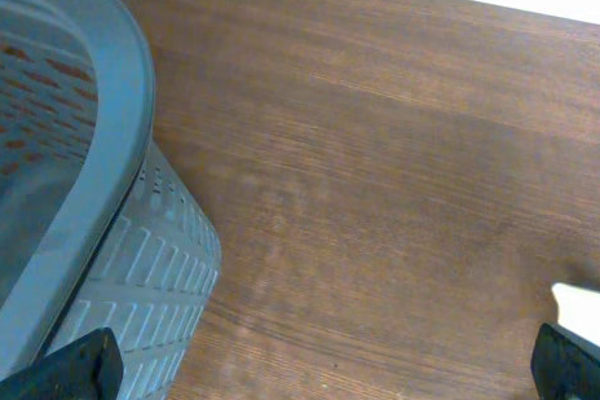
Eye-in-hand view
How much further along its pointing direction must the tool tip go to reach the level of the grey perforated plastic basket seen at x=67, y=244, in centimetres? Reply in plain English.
The forward offset of the grey perforated plastic basket seen at x=67, y=244 from the gripper's fingertips along the approach axis is 4.2 cm.

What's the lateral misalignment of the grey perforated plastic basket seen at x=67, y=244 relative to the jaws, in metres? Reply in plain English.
The sideways correction needed to align the end effector with the grey perforated plastic basket seen at x=67, y=244 is 0.082 m left.

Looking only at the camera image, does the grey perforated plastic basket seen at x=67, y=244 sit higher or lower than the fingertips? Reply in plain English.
The grey perforated plastic basket seen at x=67, y=244 is higher in the camera image.

